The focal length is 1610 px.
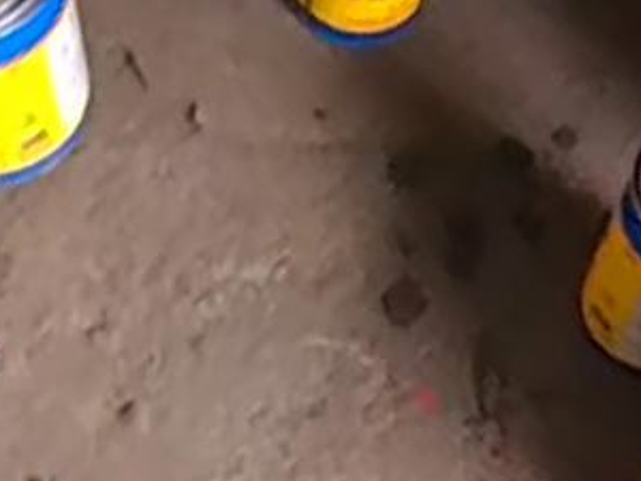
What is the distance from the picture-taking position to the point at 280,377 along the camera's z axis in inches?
31.56

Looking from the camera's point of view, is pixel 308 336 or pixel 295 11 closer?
pixel 308 336

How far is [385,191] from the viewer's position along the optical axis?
33.55 inches

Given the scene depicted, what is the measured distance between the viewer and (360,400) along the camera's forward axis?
79.9cm

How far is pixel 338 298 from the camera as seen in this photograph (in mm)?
823

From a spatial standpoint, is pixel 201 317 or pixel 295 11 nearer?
pixel 201 317

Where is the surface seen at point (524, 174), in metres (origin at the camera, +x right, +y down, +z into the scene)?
(0.108, -0.035, 0.866)

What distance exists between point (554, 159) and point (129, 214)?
0.230 metres

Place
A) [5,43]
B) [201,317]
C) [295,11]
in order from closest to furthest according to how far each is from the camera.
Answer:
[5,43] < [201,317] < [295,11]

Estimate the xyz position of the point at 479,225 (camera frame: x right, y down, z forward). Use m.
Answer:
(0.083, -0.008, 0.849)

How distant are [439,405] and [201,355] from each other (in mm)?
120

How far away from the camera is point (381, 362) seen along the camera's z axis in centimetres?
80.9

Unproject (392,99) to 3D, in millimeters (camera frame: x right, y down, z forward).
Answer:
(39, -77, 883)

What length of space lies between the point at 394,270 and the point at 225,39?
173 mm

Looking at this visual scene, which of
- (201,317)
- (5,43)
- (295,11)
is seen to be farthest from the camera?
(295,11)

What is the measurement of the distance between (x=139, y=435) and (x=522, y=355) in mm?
196

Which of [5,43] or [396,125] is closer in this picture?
[5,43]

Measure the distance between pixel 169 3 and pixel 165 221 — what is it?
0.144m

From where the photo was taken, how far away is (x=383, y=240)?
839mm

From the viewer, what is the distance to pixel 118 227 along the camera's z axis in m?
0.837

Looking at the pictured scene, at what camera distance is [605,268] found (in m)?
0.780

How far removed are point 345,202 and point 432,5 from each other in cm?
14.5

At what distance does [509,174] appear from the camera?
2.839 ft
